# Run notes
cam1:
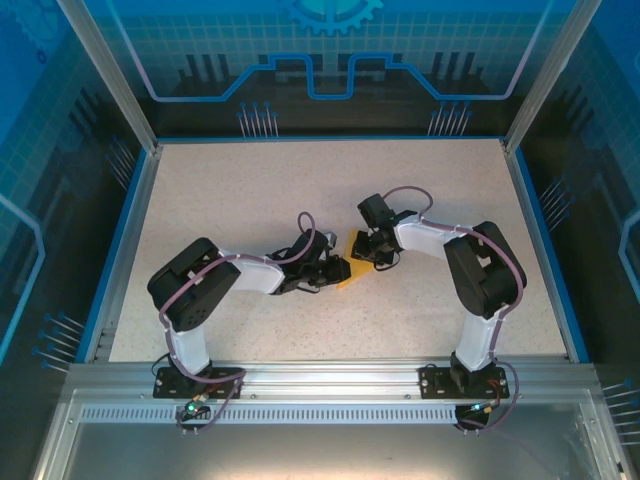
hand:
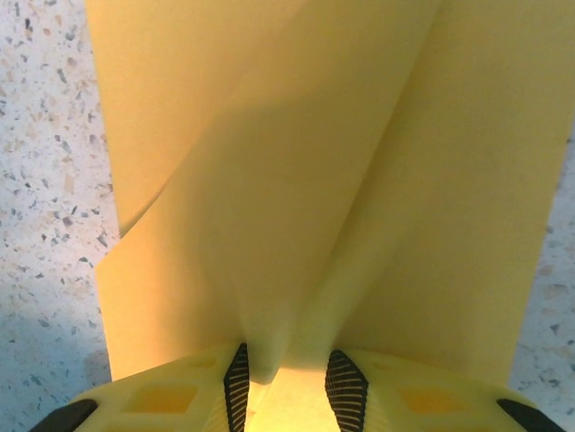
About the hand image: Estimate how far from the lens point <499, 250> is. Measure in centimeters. 7.1
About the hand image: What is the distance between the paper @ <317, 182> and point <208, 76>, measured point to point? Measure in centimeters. 3.3
